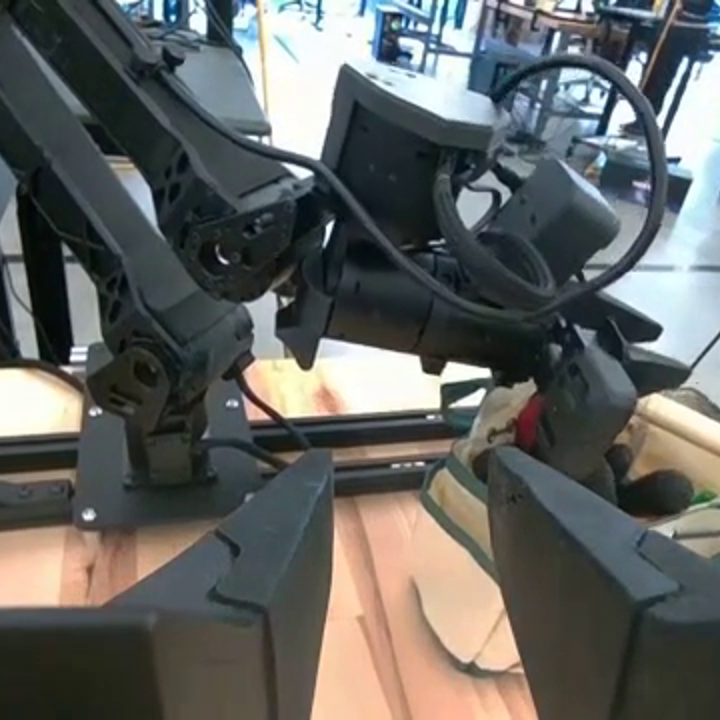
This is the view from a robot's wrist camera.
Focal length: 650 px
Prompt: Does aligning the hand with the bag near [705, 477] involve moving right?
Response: yes

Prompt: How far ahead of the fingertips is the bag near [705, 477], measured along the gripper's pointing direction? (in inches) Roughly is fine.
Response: Around 9 inches forward.

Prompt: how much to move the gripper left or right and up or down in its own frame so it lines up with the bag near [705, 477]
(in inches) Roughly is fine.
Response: It's 8 inches right and 6 inches down.

